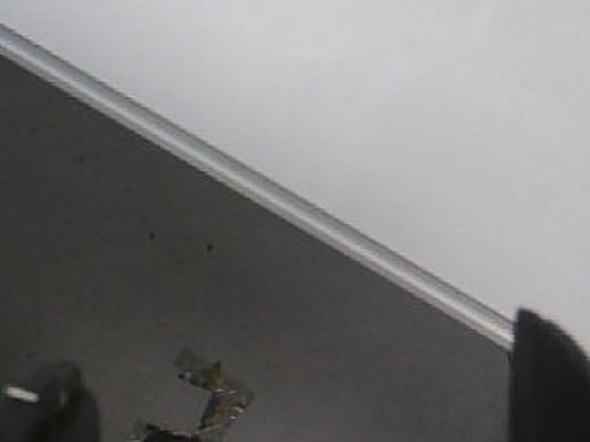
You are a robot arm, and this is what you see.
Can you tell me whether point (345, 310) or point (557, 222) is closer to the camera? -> point (557, 222)
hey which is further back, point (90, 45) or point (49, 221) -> point (49, 221)
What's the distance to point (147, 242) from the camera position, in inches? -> 44.1
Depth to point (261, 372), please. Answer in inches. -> 43.7
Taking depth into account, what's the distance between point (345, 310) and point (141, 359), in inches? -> 9.5
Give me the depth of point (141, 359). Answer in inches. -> 43.1
